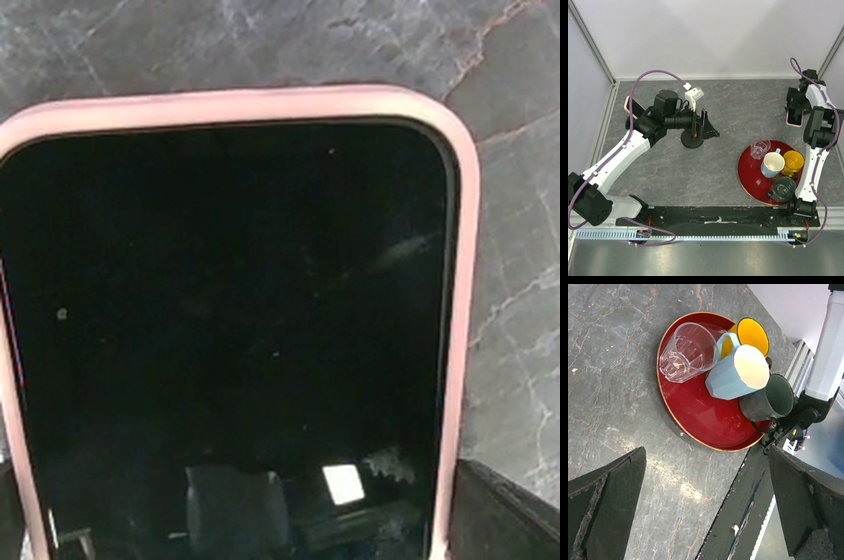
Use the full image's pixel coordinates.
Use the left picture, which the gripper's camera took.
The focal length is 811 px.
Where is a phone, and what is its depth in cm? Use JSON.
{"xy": [228, 389], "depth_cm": 13.4}
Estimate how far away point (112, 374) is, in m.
0.132
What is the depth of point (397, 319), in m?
0.130
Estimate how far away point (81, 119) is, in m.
0.115
